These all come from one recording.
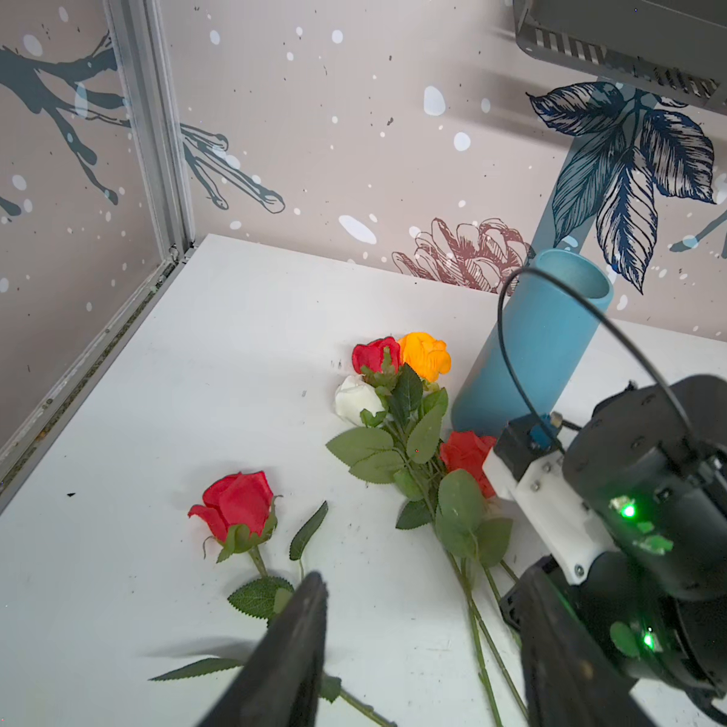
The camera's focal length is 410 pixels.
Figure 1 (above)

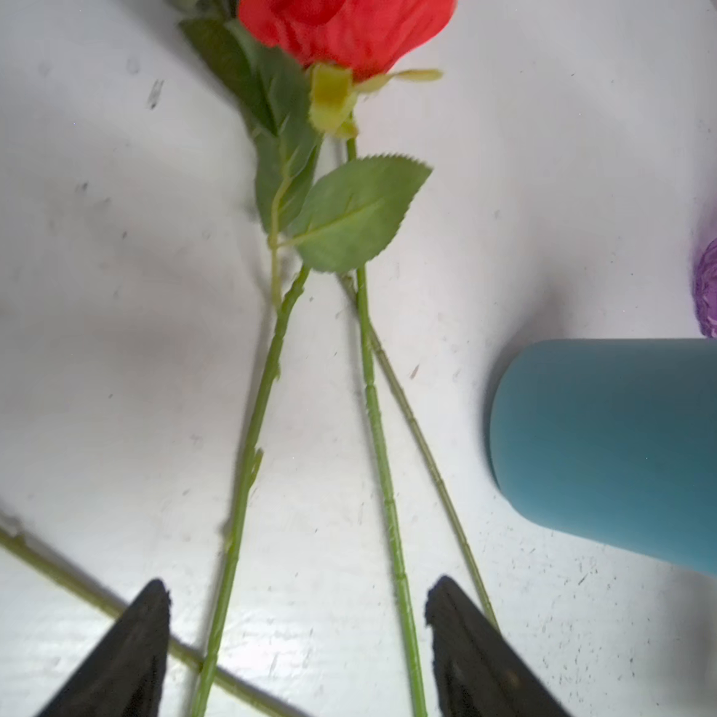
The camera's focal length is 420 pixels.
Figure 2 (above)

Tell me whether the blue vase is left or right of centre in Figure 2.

right

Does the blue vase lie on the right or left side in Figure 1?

right

